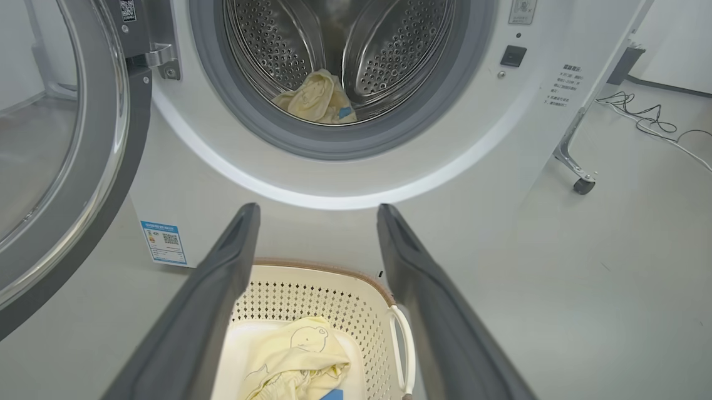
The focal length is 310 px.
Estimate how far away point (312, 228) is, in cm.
46.9
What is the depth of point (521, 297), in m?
0.606
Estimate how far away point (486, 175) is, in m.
0.389
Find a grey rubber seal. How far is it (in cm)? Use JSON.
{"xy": [366, 139], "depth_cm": 39.5}
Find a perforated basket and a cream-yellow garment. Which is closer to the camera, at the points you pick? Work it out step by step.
Perforated basket: pixel (296, 291), depth ≈ 47.5 cm
Cream-yellow garment: pixel (299, 361), depth ≈ 40.4 cm
Compare the depths: 40.4 < 47.5
Answer: cream-yellow garment
